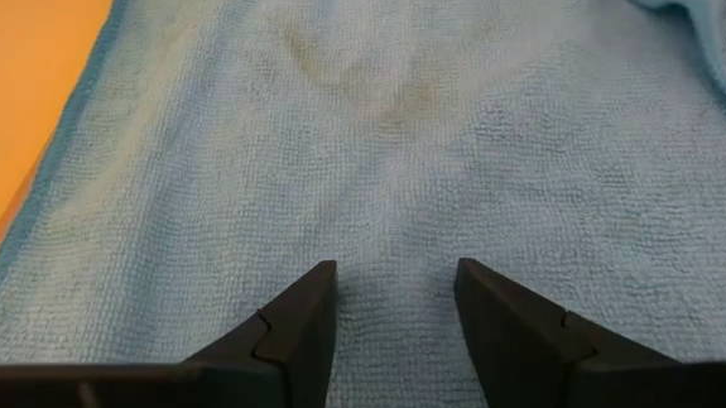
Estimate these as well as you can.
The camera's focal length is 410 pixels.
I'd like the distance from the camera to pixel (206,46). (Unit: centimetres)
Roughly 14.3 centimetres
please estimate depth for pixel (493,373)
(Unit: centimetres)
Roughly 8.4 centimetres
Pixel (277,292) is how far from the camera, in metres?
Roughly 0.108 metres
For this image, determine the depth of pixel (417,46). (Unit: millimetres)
Roughly 137 millimetres
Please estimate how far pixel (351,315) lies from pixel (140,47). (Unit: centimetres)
Roughly 12.6 centimetres
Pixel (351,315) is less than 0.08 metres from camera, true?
No
